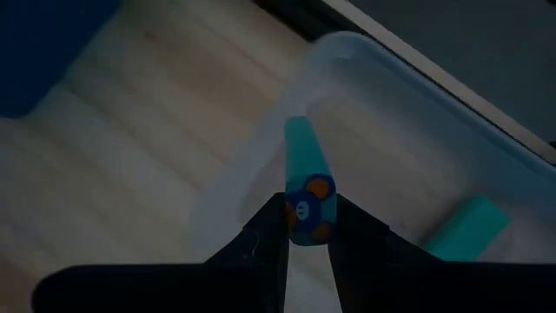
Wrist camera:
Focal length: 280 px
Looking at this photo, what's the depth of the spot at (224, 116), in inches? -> Around 7.9 in
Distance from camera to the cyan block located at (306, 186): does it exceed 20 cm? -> No
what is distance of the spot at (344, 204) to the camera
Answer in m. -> Around 0.093 m
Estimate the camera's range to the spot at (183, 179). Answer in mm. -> Around 198 mm
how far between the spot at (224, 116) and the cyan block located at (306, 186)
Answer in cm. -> Around 12.7 cm
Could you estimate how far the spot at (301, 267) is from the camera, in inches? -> Around 7.5 in
